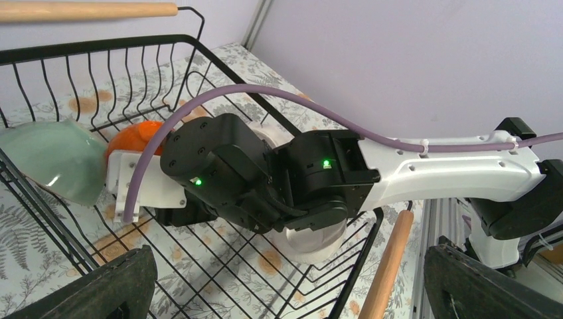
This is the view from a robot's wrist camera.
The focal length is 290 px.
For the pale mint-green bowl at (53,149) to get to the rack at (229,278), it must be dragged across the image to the right.
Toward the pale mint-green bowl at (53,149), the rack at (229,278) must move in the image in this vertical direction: up.
